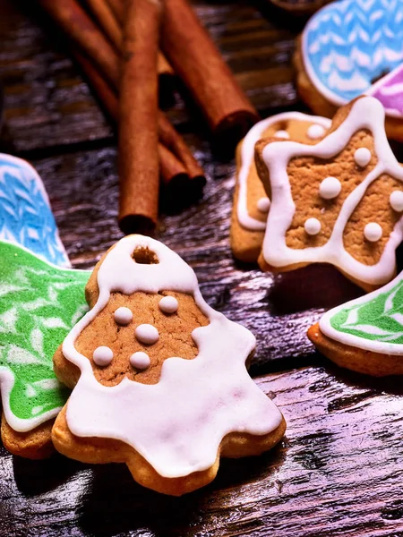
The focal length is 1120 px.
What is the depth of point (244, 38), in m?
0.435
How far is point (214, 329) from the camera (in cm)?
32.8
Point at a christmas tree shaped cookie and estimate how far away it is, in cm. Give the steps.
Location: (159, 375)
Opposite edges: (107, 251), (204, 484)
Size in pixels = sqrt((204 - 107)^2 + (484 - 251)^2) = 252 px
Physical size ≈ 7.1 cm
Distance = focal length * physical size / size in pixels = 1120 * 7.1 / 252 = 31.6 cm
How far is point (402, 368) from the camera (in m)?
0.331
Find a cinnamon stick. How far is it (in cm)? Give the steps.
Location: (166, 155)
Opposite edges: (72, 49), (192, 198)
Size in pixels = sqrt((192 - 72)^2 + (198 - 49)^2) = 191 px
Physical size ≈ 6.6 cm
Distance = focal length * physical size / size in pixels = 1120 * 6.6 / 191 = 38.7 cm
